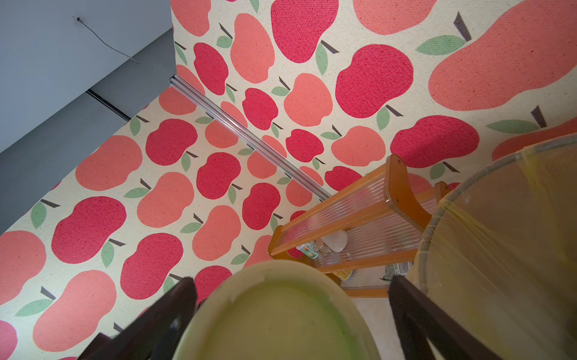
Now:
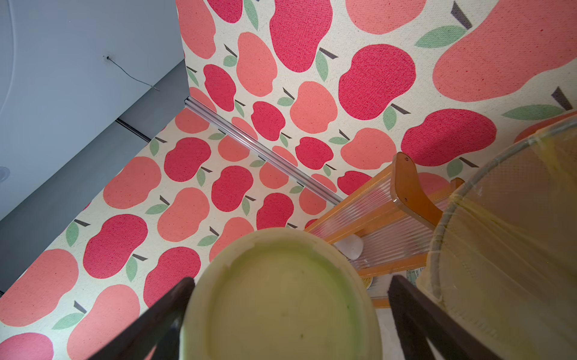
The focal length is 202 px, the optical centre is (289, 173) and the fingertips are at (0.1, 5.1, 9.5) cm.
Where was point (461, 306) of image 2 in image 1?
[445, 302]
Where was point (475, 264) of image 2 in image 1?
[457, 264]
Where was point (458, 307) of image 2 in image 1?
[441, 303]
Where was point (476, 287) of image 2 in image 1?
[456, 285]
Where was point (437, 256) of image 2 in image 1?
[425, 256]
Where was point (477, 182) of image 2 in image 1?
[465, 190]
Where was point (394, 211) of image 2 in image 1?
[384, 211]
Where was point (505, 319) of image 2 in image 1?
[479, 313]
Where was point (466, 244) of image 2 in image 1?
[451, 246]
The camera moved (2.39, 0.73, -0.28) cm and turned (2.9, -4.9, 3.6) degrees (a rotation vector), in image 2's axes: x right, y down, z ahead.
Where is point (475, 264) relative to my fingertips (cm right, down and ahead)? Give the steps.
In image 1: (457, 264)
Lens distortion: small
Corrected for the turn = (457, 264) rotated by (-2.9, 4.9, -3.6) degrees = (500, 272)
Disparity in x = 500 - 475 = 25 px
Pixels from centre = 500 - 289 = 211 px
Depth = (focal length × move right - pixels from centre × move ahead) / disparity = (202 × 2.39 - 211 × (-0.28)) / 25 = (482.78 - (-59.08)) / 25 = 541.86 / 25 = 21.7 cm
Right of the camera ≈ 20.0 cm
Down from the camera ≈ 9.1 cm
From the fingertips = (right, down, depth) - fingertips = (20.0, 9.1, 21.7) - (0.1, 5.1, 9.5) = (19.9, 4.0, 12.2) cm
Between the fingers? no
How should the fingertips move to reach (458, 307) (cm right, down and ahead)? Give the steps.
In image 1: (441, 303)
Lens distortion: small
Corrected for the turn = (441, 303) rotated by (-2.9, 4.9, -3.6) degrees = (486, 317)
Disparity in x = 486 - 458 = 28 px
Pixels from centre = 486 - 289 = 197 px
Depth = (focal length × move right - pixels from centre × move ahead) / disparity = (202 × 2.39 - 197 × (-0.28)) / 28 = (482.78 - (-55.16)) / 28 = 537.94 / 28 = 19.2 cm
Right of the camera ≈ 16.0 cm
Down from the camera ≈ 11.9 cm
From the fingertips = (right, down, depth) - fingertips = (16.0, 11.9, 19.2) - (0.1, 5.1, 9.5) = (15.9, 6.8, 9.7) cm
Between the fingers? no
